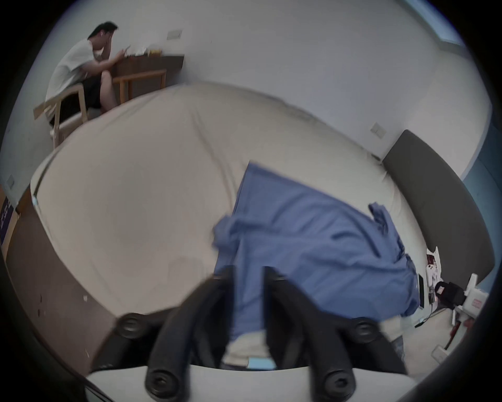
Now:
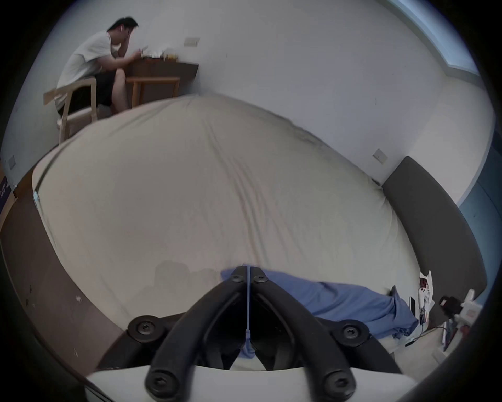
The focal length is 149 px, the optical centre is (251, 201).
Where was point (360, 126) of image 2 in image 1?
[354, 101]
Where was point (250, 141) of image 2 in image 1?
[237, 120]
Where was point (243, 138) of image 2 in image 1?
[230, 118]
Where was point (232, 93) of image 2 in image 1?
[220, 78]
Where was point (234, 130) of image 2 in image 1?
[221, 112]
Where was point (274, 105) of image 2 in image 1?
[264, 86]
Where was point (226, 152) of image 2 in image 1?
[212, 132]
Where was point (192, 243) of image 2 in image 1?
[173, 218]
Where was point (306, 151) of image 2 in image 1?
[298, 128]
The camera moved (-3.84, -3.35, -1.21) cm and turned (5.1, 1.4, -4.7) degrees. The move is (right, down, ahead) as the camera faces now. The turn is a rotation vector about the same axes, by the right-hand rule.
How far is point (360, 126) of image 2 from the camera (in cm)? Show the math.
Same point in image 1: (354, 101)
Lens distortion: too large to triangulate
Estimated depth ~ 101.0 cm
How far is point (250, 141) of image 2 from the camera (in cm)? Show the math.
Same point in image 1: (237, 120)
Lens distortion: too large to triangulate
Estimated depth ~ 57.3 cm
